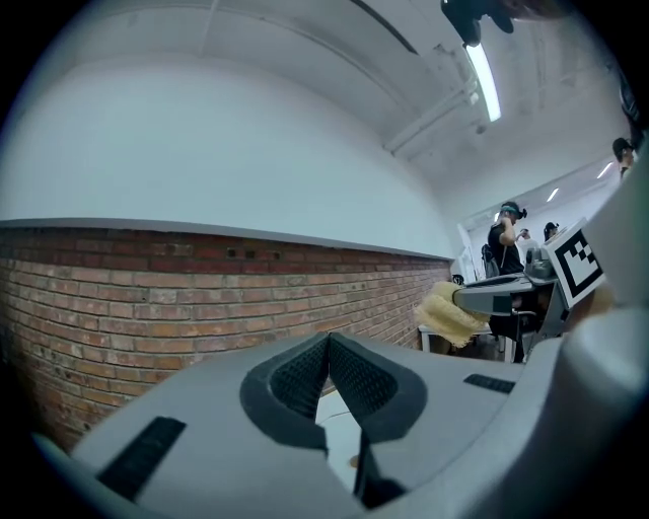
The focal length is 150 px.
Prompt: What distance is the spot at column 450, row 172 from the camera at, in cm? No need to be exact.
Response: 239 centimetres

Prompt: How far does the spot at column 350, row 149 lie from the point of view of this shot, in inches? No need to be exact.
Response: 42 inches

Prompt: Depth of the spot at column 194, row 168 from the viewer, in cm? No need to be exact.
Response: 41 centimetres

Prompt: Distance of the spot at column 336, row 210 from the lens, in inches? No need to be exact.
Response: 30 inches

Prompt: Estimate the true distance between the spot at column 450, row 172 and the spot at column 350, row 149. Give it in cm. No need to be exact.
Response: 287 centimetres

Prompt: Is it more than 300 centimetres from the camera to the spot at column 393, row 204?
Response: no

